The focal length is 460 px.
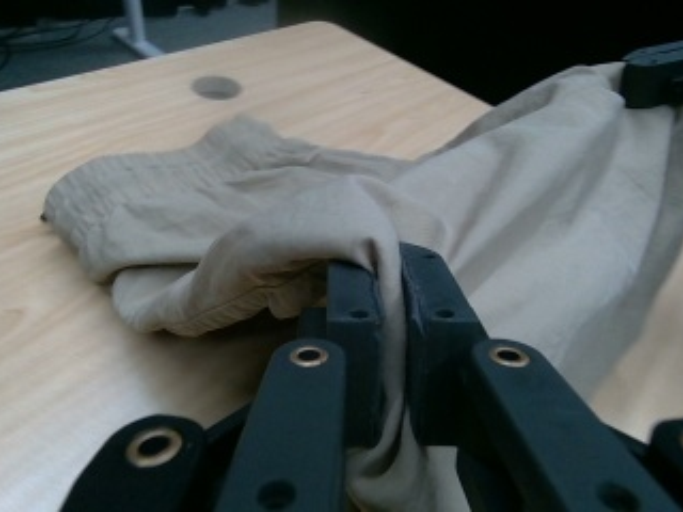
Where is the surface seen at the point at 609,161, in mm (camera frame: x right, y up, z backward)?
(117, 42, -203)

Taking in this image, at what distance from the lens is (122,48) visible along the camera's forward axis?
1.818m

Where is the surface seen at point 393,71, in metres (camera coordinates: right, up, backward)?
(0.064, 0.228, -0.573)

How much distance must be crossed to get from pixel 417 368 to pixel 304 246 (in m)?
0.042

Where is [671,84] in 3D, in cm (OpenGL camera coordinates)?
(16.3, 8.5, -22.9)

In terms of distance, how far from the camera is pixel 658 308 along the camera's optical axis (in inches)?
14.11

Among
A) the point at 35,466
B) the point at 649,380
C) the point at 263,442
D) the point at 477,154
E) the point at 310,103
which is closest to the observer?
the point at 263,442

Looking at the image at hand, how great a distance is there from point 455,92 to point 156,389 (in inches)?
18.83

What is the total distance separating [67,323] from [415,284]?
0.804 feet

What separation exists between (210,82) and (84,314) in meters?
0.300

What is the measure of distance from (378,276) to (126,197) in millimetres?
235

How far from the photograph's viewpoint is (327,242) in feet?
0.342

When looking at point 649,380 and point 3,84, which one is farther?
point 3,84

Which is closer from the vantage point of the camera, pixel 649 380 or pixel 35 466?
pixel 35 466

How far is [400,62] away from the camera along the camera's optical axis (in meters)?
0.593

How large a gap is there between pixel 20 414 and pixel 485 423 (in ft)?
0.803

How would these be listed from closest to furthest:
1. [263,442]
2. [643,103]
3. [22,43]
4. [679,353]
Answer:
[263,442], [643,103], [679,353], [22,43]

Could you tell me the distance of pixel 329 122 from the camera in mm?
463

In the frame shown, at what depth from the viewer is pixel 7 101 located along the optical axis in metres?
0.397

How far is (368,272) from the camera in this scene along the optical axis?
9.7 centimetres

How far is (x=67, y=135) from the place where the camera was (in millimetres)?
379

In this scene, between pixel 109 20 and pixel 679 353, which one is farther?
pixel 109 20

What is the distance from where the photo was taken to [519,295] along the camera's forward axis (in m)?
0.155
